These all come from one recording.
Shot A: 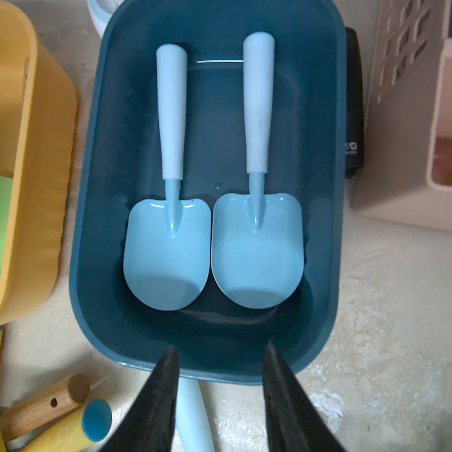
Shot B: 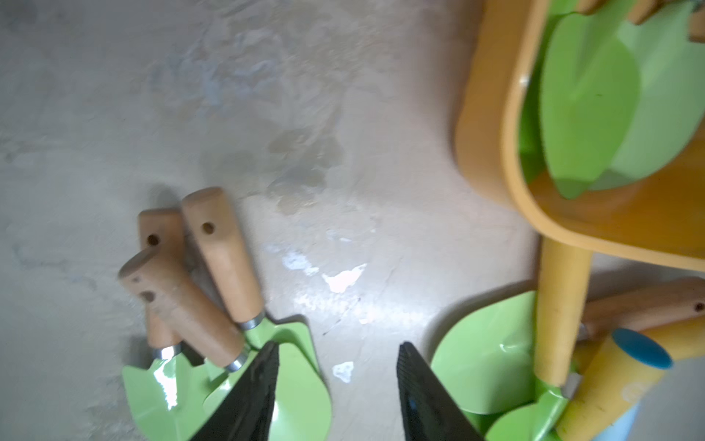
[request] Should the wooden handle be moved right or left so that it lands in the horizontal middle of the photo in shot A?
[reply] Right.
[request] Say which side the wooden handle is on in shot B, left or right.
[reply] Left.
